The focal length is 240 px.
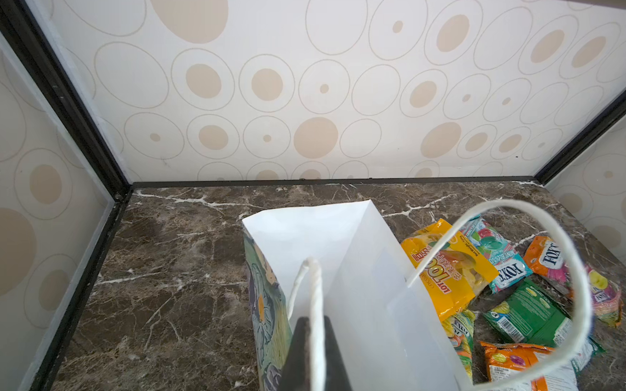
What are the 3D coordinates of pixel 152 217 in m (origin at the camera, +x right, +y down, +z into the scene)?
(-0.319, 0.041, 0.475)

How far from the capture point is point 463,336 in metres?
0.385

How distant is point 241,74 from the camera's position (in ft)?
1.407

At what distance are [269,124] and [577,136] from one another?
873 millimetres

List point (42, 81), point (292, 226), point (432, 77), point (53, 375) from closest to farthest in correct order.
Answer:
point (292, 226), point (53, 375), point (42, 81), point (432, 77)

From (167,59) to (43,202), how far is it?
28.4cm

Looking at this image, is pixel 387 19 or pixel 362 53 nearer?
pixel 387 19

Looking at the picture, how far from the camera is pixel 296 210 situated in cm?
19.7

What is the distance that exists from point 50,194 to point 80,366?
0.251 meters

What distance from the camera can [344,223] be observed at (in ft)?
0.703

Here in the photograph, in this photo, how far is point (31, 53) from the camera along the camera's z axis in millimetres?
330

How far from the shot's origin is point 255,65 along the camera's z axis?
1.388ft

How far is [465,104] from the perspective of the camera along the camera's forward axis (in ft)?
1.833

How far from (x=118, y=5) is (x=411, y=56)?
0.480 m

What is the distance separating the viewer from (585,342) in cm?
41.4

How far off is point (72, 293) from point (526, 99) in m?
1.016

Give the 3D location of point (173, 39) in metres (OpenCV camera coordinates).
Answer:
(-0.220, -0.229, 0.374)

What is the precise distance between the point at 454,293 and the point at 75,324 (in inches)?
22.87

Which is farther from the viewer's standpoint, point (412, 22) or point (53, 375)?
point (412, 22)

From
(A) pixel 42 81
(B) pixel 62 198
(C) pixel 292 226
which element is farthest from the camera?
(B) pixel 62 198

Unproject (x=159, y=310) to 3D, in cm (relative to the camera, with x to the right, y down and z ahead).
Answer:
(-24.1, 16.8, 37.5)

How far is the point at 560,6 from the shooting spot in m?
0.434

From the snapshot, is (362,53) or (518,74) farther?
(518,74)
